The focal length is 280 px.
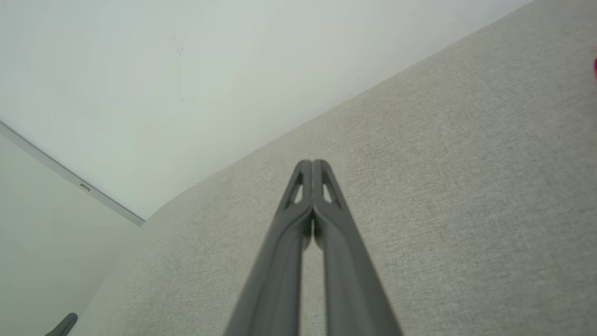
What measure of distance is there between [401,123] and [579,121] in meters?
0.16

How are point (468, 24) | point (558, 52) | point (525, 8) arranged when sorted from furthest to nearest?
point (468, 24)
point (525, 8)
point (558, 52)

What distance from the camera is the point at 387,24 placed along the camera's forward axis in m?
0.54

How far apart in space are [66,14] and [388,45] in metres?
0.76

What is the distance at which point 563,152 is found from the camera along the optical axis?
18.6 cm

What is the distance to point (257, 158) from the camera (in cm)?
54.6

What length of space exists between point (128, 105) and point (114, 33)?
19.8 centimetres

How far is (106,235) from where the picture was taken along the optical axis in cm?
107.6

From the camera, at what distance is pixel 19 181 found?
0.93 m

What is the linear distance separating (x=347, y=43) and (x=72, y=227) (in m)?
1.13

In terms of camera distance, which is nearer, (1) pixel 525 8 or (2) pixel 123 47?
(1) pixel 525 8

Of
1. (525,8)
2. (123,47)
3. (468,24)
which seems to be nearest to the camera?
(525,8)

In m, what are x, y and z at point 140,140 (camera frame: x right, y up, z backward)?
(-0.484, 0.086, -0.851)

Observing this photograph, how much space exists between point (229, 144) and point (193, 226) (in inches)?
13.95

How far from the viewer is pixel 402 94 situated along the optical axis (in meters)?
0.37

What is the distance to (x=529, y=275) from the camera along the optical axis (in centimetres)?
15.9

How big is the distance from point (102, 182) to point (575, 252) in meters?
1.24

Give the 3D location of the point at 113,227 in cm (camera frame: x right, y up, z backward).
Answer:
(-72.0, -23.1, -109.6)

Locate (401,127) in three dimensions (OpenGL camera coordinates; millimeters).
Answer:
(122, 48, -316)

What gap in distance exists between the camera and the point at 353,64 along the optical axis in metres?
0.60

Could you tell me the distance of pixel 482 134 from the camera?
23.8 cm

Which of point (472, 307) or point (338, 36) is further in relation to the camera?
point (338, 36)

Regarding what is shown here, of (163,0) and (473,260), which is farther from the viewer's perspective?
(163,0)
